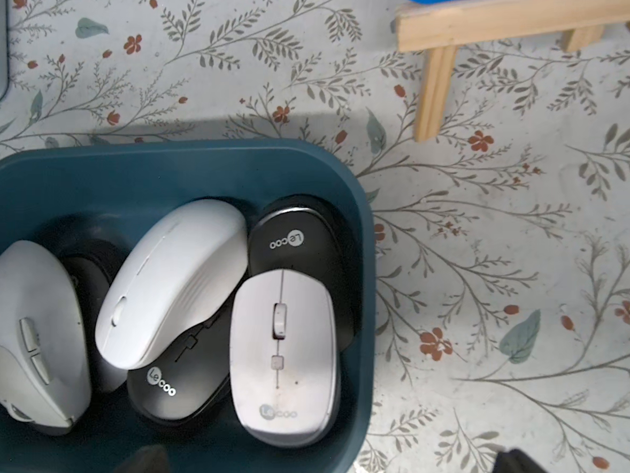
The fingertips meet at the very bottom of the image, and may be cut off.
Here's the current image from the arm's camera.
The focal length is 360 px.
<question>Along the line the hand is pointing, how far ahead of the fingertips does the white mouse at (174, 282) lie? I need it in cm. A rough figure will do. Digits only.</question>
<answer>11</answer>
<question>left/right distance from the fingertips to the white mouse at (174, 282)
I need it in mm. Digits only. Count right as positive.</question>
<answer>-87</answer>
